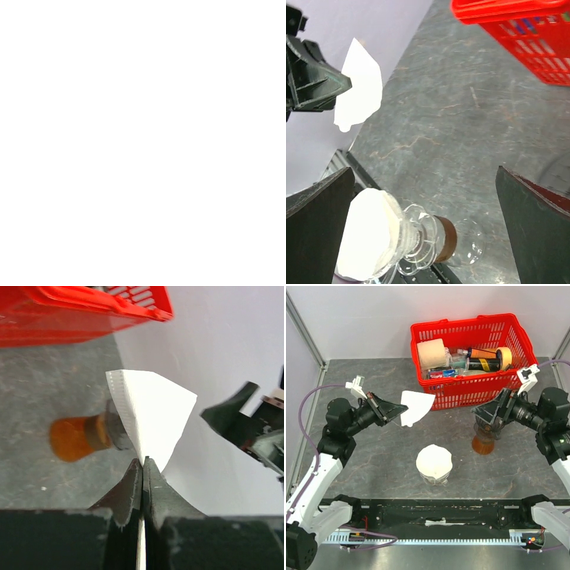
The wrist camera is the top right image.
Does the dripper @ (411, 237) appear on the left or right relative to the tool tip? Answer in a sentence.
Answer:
The lateral correction needed for the dripper @ (411, 237) is to the left.
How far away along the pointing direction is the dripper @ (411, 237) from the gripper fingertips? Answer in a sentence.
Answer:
The remaining forward travel before the fingers are even with the dripper @ (411, 237) is 27 mm.
